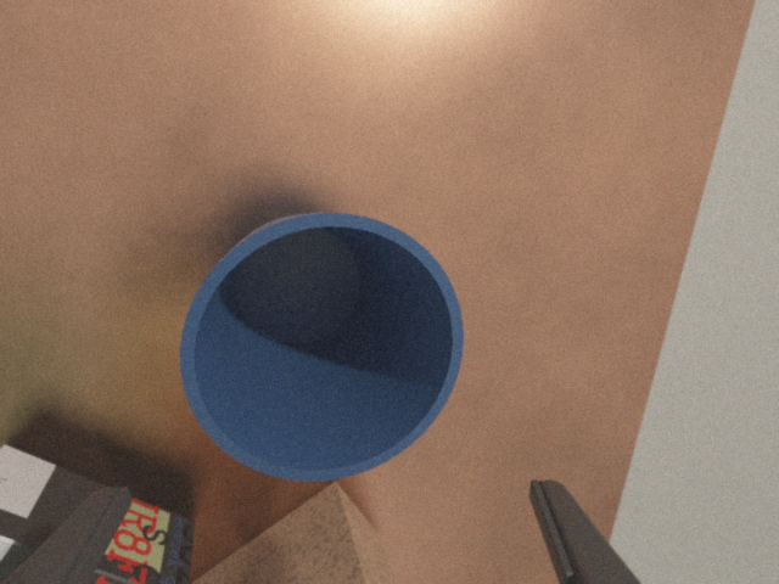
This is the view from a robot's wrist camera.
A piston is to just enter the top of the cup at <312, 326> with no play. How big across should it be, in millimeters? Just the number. 70
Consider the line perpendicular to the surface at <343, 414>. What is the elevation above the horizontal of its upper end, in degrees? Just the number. 8
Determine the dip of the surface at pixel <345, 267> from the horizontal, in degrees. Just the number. 0
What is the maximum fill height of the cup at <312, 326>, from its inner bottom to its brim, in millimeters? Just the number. 76
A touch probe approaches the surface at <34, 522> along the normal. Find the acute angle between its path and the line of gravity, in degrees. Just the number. 90
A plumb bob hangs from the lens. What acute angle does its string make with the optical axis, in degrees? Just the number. 22
